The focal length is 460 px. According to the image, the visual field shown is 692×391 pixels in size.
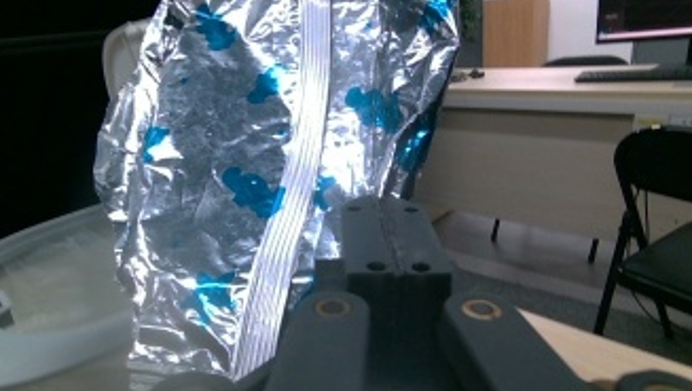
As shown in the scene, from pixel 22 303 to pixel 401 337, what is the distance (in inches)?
12.77

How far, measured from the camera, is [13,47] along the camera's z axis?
108.6cm

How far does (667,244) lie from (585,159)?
453mm

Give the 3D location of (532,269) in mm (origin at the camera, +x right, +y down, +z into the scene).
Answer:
(767, 306, 1898)

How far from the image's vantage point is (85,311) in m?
0.34

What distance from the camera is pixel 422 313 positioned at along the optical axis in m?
0.08

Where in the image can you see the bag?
(250, 155)

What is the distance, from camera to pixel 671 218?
1.40m

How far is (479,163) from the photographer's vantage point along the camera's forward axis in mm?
1768

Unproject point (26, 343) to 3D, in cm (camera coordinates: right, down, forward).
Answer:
(-13.6, 6.3, 19.0)

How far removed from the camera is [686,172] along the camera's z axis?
0.92 metres

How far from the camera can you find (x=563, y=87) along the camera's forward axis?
5.118ft

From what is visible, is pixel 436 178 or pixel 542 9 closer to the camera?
pixel 436 178

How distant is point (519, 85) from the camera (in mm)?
1682

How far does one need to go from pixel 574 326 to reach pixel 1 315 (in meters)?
1.67

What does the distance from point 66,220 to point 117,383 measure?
0.19 metres

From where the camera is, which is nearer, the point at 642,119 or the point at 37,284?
the point at 37,284

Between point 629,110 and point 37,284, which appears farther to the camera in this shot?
point 629,110
